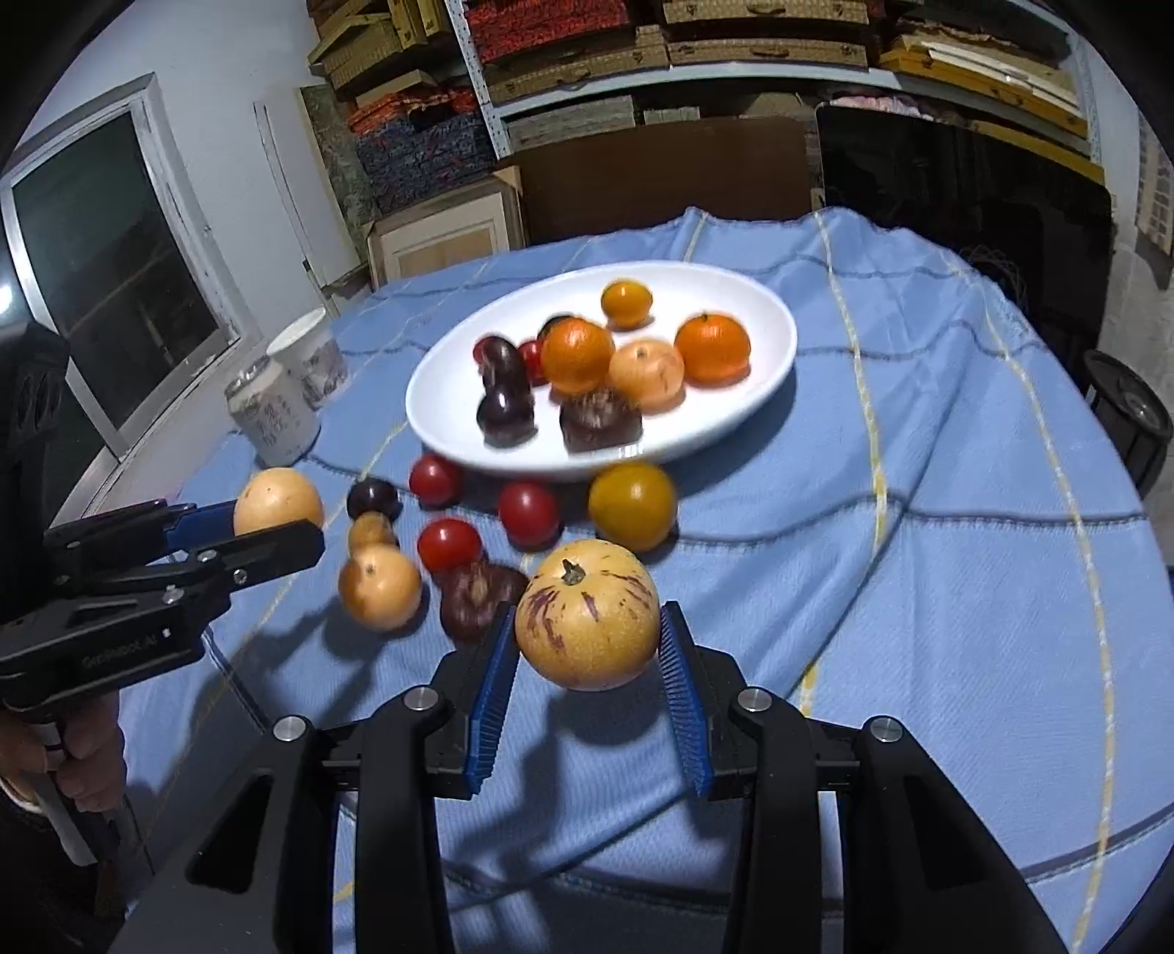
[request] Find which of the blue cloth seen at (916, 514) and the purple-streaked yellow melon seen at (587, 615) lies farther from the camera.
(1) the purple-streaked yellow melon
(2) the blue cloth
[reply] (2) the blue cloth
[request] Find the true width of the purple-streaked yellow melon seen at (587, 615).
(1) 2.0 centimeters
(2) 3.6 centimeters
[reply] (2) 3.6 centimeters
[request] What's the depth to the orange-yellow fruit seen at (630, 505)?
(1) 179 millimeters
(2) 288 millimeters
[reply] (1) 179 millimeters
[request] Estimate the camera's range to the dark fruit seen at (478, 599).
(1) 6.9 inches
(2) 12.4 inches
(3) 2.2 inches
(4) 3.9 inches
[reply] (1) 6.9 inches
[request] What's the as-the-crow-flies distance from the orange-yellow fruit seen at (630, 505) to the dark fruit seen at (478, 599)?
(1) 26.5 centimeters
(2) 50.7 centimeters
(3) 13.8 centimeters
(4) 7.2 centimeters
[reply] (4) 7.2 centimeters
